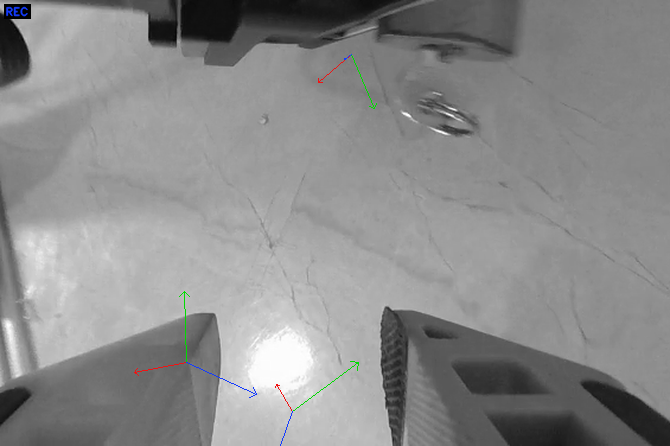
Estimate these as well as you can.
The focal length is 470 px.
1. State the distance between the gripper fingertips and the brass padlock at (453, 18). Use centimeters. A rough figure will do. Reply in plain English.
7 cm in a straight line.
